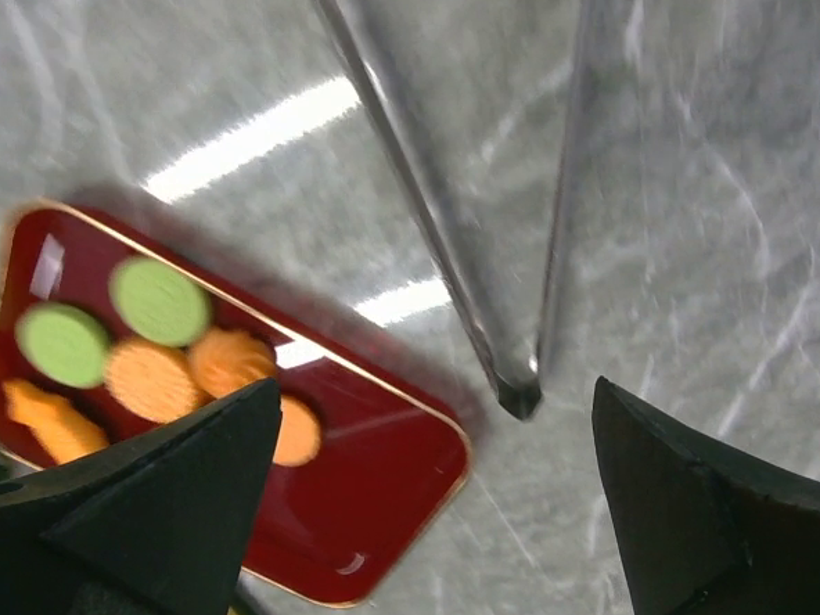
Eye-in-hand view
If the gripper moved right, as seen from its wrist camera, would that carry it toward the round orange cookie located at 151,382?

no

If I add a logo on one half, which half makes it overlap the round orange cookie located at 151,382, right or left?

left

